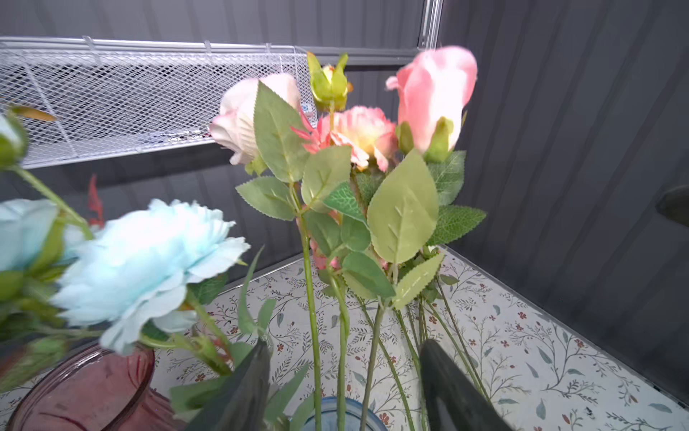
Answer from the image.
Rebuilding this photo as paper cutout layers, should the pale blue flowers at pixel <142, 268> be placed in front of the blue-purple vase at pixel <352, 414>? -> yes
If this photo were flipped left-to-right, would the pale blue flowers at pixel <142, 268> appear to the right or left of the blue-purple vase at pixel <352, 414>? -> right
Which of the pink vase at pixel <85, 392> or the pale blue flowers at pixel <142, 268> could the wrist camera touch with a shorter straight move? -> the pale blue flowers
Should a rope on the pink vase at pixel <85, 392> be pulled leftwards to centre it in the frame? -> no
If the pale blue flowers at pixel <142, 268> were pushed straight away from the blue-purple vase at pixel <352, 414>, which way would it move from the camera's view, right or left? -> left
